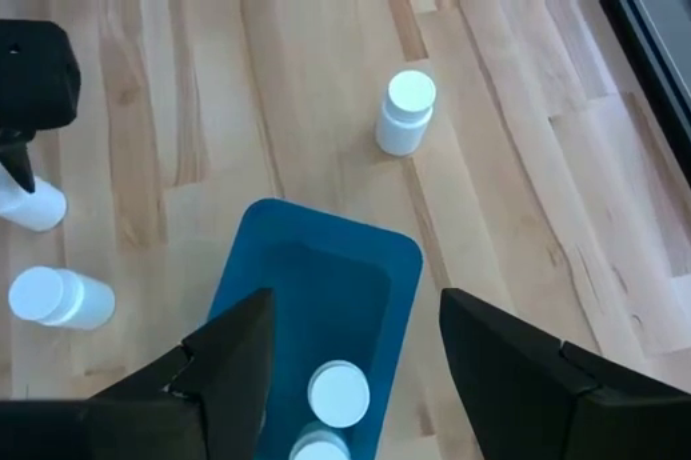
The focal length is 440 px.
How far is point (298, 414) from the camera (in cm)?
32.5
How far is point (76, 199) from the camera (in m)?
0.375
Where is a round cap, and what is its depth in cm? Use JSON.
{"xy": [338, 391], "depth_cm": 25.9}
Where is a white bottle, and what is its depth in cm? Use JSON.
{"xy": [412, 92], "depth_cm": 32.3}
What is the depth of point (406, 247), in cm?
29.3
